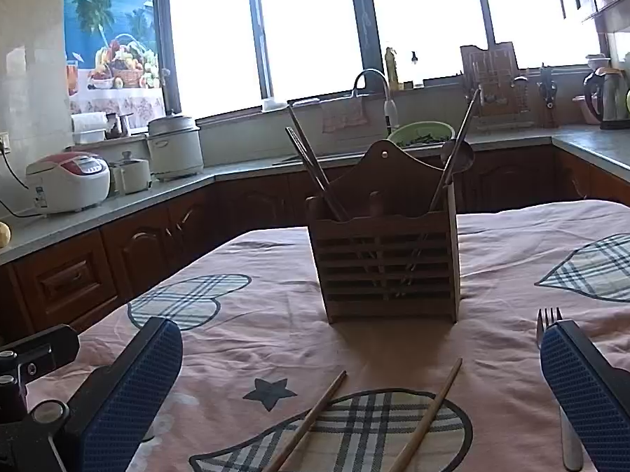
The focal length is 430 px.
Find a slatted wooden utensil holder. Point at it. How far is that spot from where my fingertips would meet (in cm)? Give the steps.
Where the fingertips would meet: at (361, 313), depth: about 12.9 cm
Slatted wooden utensil holder: at (385, 265), depth: about 42.9 cm
Ahead = object depth - fingertip depth = 42.9 - 12.9 = 30.0 cm
Right of the fingertips: about 2.6 cm
Down from the fingertips: about 3.5 cm
Distance = sqrt(ahead^2 + right^2 + down^2) = sqrt(30.0^2 + 2.6^2 + 3.5^2) = 30.3 cm
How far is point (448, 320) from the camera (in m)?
0.421
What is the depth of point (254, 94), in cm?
253.7
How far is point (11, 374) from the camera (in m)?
0.111
